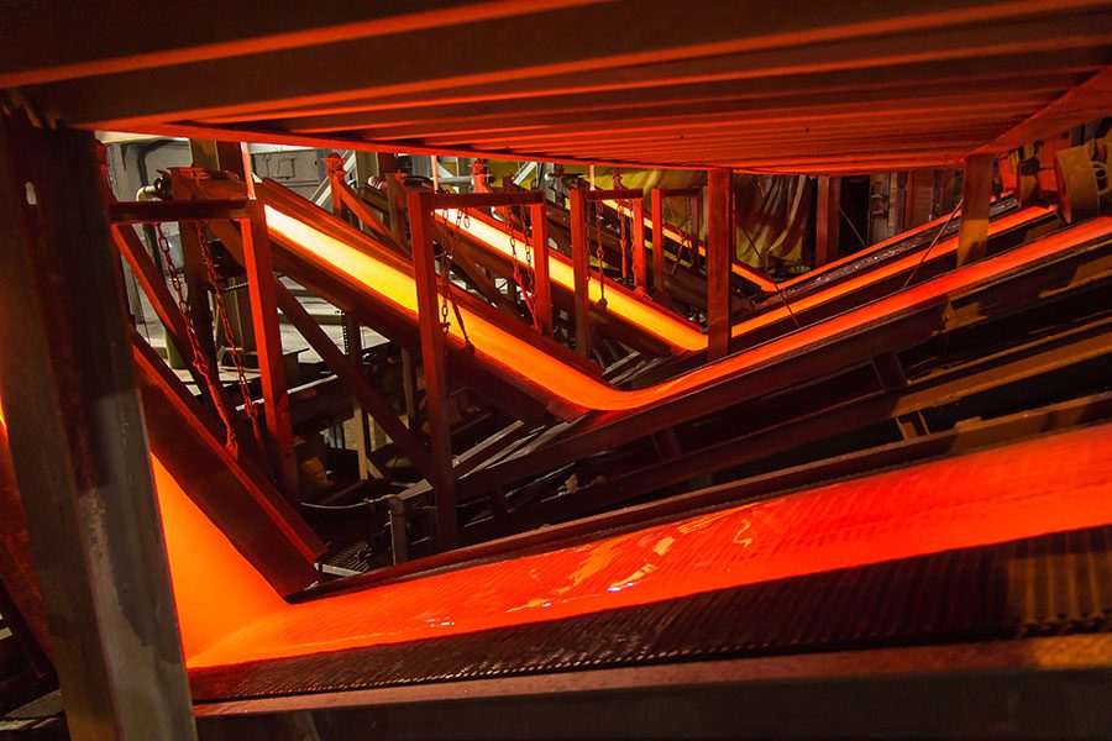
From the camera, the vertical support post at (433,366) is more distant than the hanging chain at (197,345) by 51 centimeters.
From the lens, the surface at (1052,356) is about 308 centimeters away.
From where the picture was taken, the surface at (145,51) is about 155 centimeters away.
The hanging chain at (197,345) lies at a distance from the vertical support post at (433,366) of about 85 centimeters.
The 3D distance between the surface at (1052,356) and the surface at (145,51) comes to 273 centimeters.
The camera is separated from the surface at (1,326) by 169 centimeters.
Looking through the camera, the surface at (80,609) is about 177 centimeters away.
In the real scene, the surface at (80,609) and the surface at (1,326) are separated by 52 centimeters, point to point.
